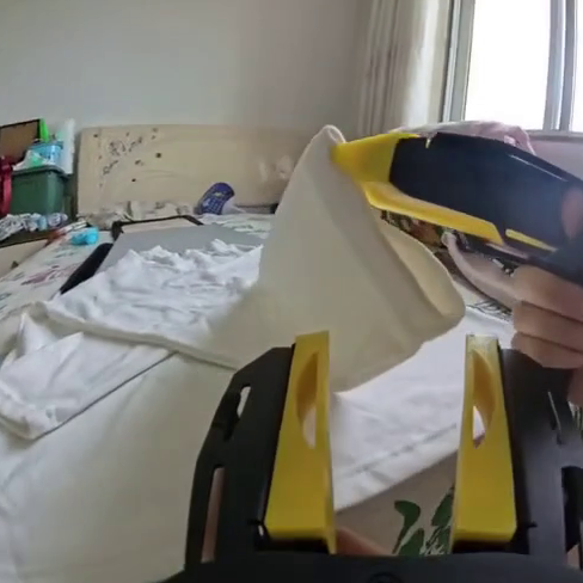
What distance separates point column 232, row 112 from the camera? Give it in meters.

It's about 3.459 meters away.

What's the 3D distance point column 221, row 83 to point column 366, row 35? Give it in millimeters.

1646 millimeters or so.

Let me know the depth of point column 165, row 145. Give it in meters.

3.287 meters or so.

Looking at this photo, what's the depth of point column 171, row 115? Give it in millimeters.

3269 millimeters or so.

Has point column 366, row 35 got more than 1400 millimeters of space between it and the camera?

Yes.

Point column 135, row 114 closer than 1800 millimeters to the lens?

No.

